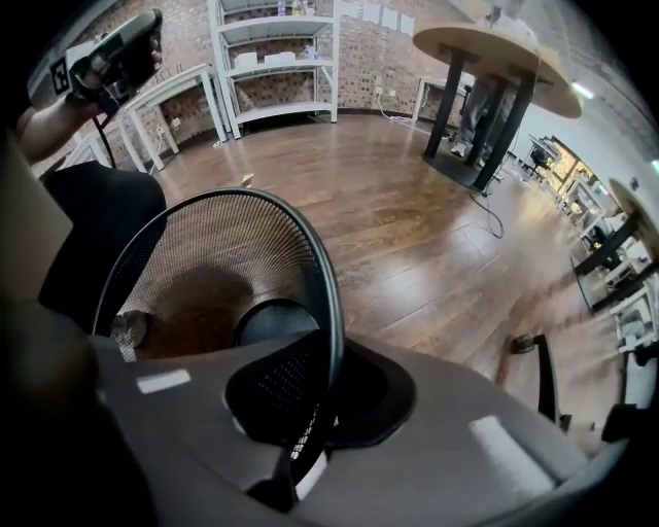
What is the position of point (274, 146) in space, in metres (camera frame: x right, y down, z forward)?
(-0.358, -0.715, 0.847)

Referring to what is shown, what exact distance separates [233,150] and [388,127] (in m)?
1.421

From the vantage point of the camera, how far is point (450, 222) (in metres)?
0.477

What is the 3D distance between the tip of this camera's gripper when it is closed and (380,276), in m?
0.289

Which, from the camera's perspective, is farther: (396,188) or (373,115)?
(373,115)

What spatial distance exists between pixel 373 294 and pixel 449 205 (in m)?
0.537

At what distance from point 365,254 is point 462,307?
0.293 meters

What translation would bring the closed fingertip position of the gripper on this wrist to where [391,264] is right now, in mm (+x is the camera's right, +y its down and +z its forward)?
(166, -36, 277)

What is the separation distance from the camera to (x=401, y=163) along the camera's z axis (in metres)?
0.721

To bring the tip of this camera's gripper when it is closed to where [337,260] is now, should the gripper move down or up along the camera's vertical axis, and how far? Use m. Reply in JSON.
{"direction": "up", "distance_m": 0.044}

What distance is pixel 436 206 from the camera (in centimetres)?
52.3

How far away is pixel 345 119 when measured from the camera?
1322 millimetres

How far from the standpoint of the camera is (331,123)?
1.209 m

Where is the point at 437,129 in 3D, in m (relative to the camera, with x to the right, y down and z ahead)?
(0.640, -0.766, 0.654)

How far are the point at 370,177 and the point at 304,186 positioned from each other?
0.285m

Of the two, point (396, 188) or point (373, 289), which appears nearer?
point (373, 289)

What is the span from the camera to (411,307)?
321 mm

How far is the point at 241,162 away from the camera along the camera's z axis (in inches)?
29.18

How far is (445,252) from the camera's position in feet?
1.327

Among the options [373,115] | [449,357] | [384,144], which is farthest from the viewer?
[373,115]

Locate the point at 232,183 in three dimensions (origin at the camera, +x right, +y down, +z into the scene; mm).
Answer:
(-451, -340, 608)

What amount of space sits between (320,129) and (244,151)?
651 millimetres

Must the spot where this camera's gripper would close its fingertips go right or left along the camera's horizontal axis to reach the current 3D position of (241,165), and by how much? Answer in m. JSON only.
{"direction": "left", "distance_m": 0.481}

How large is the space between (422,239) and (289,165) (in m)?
0.667

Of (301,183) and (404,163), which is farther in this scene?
(404,163)

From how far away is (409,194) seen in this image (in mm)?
556

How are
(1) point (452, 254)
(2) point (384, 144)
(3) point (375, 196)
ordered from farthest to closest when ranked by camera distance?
(2) point (384, 144) > (3) point (375, 196) > (1) point (452, 254)
